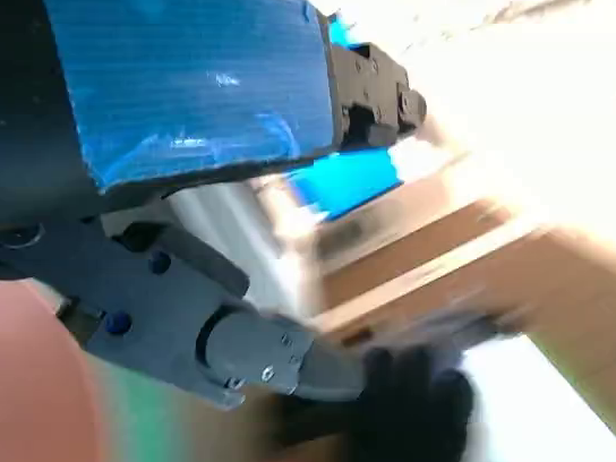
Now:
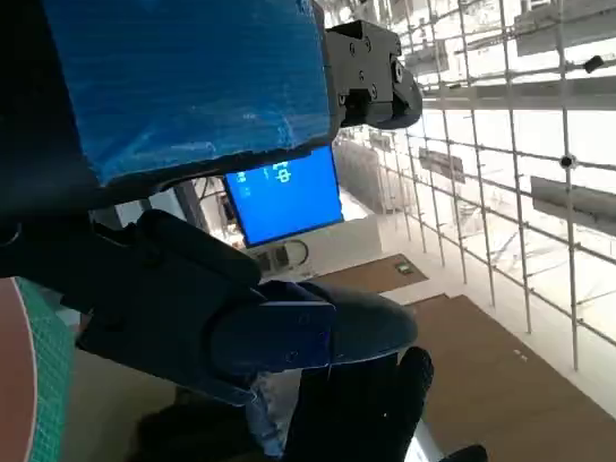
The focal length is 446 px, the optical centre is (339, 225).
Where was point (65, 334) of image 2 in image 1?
hidden
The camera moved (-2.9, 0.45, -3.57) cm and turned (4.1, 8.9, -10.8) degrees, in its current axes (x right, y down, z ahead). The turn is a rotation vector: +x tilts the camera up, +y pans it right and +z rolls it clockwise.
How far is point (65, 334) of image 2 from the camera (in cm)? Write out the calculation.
Same point in image 1: hidden, so can't triangulate
Estimated depth ≈ 53.8 cm
